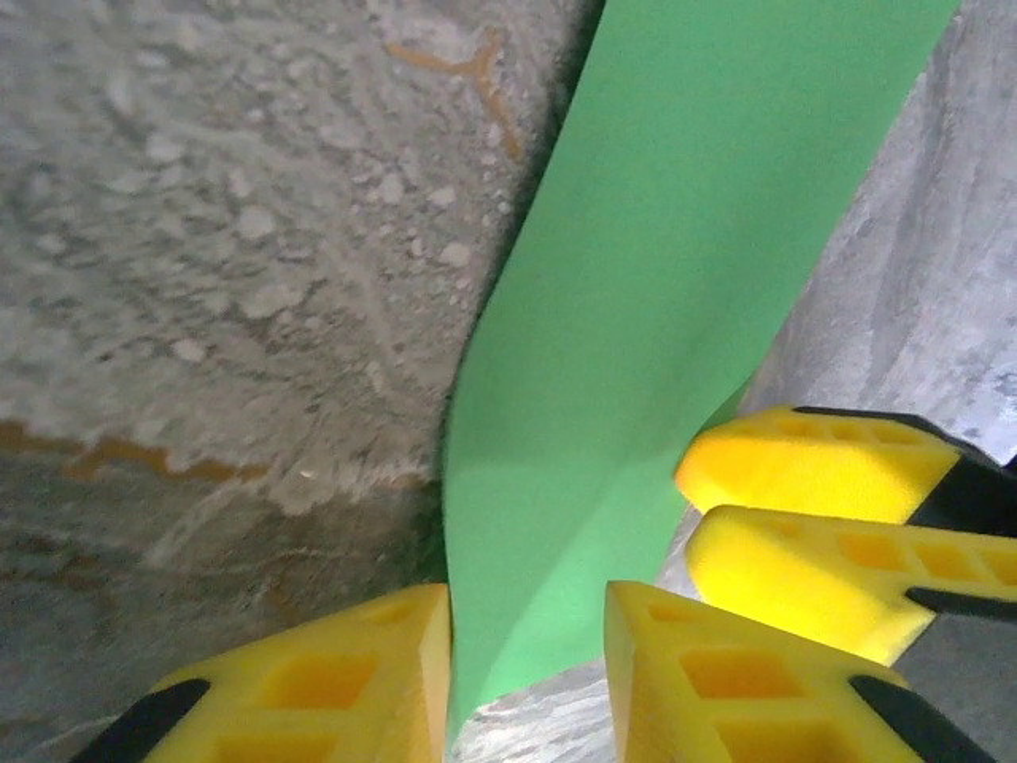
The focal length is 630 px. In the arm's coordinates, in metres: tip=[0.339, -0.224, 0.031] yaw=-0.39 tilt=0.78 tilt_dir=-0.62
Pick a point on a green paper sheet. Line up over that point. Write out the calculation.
Green paper sheet: at (728, 120)
Where the gripper would land: (454, 552)
Gap right in the image ≈ 0.058 m
Gap up in the image ≈ 0.059 m
Image right, in the arm's axes = (cos(yaw), sin(yaw)) = (cos(-0.39), sin(-0.39)) = (0.925, -0.380)
Image up, in the arm's axes = (-sin(yaw), cos(yaw)) = (0.380, 0.925)
Move = gap right × image right + gap up × image up = 0.058 × (0.925, -0.380) + 0.059 × (0.380, 0.925) = (0.076, 0.033) m
Goal = tip + move = (0.339, -0.224) + (0.076, 0.033) = (0.415, -0.191) m
Length of the move = √(0.076² + 0.033²) = 0.083 m
Lined up already (within 0.02 m)? 0.083 ≥ 0.02, so no
